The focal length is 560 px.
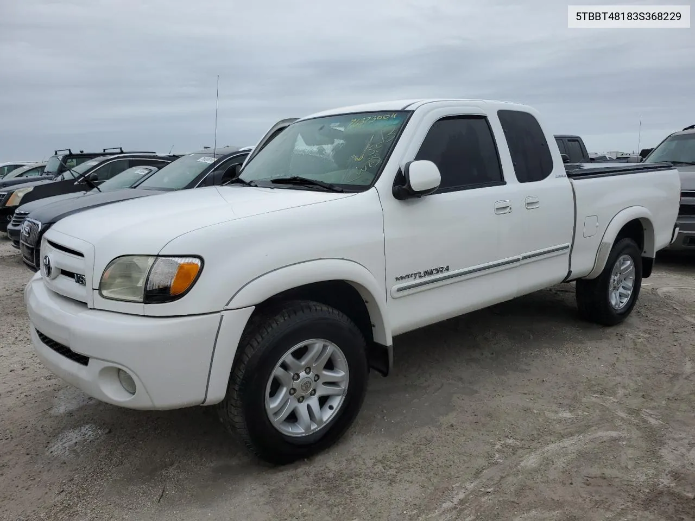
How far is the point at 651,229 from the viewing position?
17.6 ft

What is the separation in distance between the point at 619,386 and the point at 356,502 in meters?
2.33

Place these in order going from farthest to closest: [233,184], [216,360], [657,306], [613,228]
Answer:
[657,306] > [613,228] > [233,184] > [216,360]

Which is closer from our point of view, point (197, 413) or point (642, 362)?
point (197, 413)

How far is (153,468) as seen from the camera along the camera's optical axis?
3.03 meters

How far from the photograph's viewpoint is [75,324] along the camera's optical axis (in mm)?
2637

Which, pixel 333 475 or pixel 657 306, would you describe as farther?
pixel 657 306

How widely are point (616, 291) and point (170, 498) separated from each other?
13.9 feet

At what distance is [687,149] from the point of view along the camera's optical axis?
908 centimetres

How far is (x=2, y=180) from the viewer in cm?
1630

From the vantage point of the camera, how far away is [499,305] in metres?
5.98

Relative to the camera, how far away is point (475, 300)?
12.5 feet

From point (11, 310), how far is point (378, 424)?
464cm

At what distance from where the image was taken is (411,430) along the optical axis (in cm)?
340

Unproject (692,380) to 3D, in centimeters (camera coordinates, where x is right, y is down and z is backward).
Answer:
(251, 88, -411)

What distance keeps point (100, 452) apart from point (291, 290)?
1460 mm

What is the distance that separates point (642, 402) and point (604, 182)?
1.92 meters

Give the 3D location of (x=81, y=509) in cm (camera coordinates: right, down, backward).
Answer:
(-127, 119, -268)

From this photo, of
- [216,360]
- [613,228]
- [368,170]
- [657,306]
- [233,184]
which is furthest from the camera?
[657,306]

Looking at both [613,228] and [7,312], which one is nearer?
[613,228]

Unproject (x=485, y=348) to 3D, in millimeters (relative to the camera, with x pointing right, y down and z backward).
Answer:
(1162, 745, -4758)

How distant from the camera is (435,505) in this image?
8.77 ft

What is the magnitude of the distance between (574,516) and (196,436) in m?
2.09
